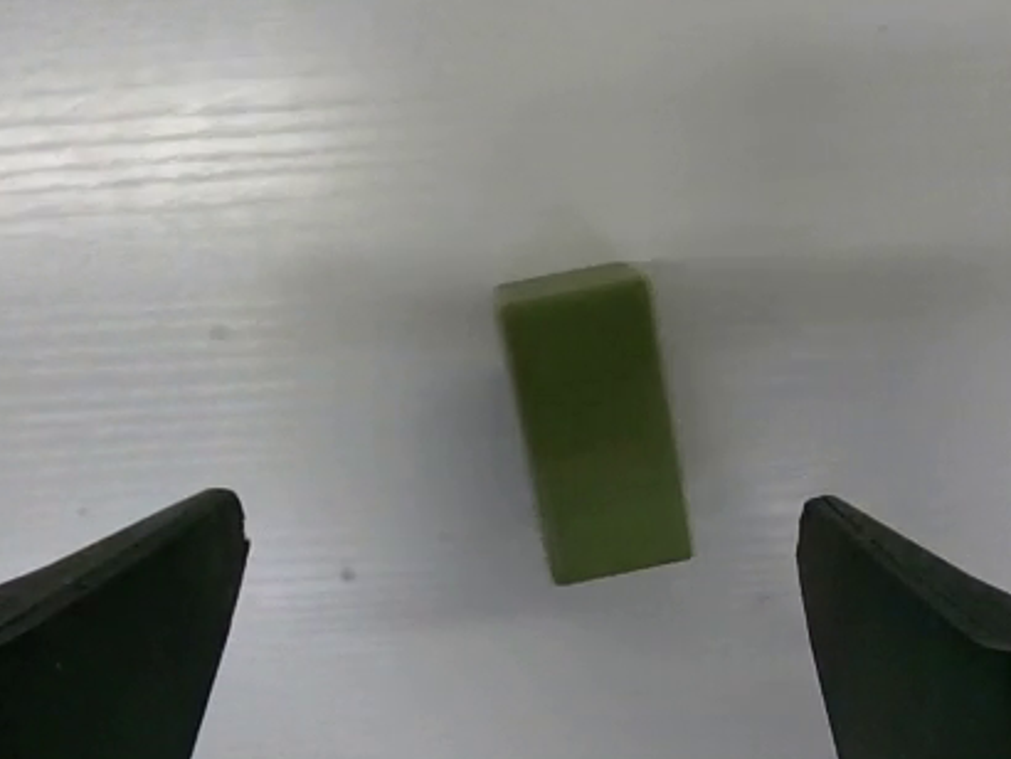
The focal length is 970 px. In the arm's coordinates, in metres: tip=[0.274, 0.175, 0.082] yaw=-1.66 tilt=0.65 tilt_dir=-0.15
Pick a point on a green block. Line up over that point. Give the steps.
Green block: pixel (578, 336)
Where the gripper would land: (517, 437)
Offset right in the image ~ 0.012 m
Offset up in the image ~ 0.021 m
Image right, in the arm's axes = (cos(yaw), sin(yaw)) = (cos(-1.66), sin(-1.66)) = (-0.089, -0.996)
Image up, in the arm's axes = (-sin(yaw), cos(yaw)) = (0.996, -0.089)
Move = offset right * image right + offset up * image up = 0.012 * (-0.089, -0.996) + 0.021 * (0.996, -0.089) = (0.020, -0.014) m
Target = tip + move = (0.274, 0.175) + (0.020, -0.014) = (0.294, 0.161) m
Length of the move = sqrt(0.020**2 + (-0.014)**2) = 0.024 m
Lined up to begin with (within 0.02 m)? 0.024 >= 0.02, so no
